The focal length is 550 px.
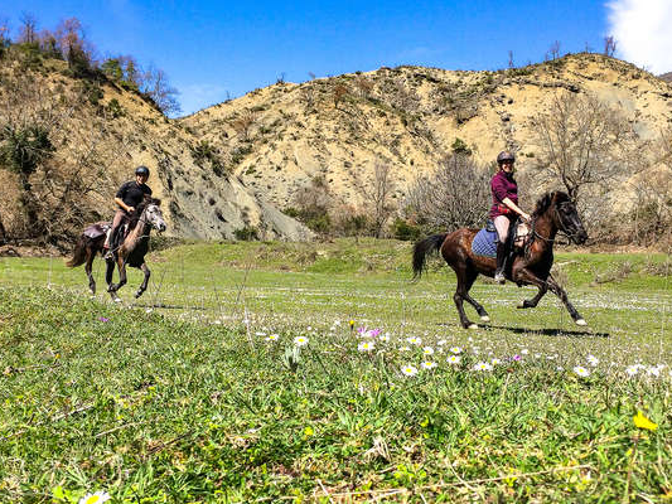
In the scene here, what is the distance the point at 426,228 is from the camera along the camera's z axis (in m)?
53.3

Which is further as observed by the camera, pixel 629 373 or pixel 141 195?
pixel 141 195

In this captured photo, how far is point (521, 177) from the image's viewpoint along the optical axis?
61.9 m

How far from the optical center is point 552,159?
53.8m

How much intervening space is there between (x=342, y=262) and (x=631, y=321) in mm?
23885

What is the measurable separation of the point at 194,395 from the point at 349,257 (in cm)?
3280

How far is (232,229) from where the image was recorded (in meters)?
58.8

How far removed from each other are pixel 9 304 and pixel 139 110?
55667mm

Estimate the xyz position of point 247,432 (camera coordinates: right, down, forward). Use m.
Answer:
(-0.51, 1.06, 3.24)

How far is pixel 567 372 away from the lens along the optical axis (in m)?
4.45

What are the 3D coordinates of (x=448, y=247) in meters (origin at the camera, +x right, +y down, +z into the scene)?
(2.87, -0.11, 14.05)

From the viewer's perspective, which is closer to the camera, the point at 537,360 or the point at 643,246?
the point at 537,360

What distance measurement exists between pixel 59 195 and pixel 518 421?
44103 mm

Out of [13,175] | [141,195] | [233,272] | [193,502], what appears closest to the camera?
[193,502]

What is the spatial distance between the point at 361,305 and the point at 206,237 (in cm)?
4141

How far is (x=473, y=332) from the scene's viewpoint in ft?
36.5

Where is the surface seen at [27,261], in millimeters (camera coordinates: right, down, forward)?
(-16227, 498, 29502)

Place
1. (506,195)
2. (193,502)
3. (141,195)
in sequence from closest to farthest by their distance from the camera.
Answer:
(193,502) < (506,195) < (141,195)

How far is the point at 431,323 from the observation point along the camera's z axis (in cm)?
1288

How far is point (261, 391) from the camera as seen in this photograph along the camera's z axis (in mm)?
3969

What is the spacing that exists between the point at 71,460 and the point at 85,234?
1495 centimetres

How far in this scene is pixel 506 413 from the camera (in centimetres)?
324

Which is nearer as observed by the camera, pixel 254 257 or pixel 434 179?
pixel 254 257
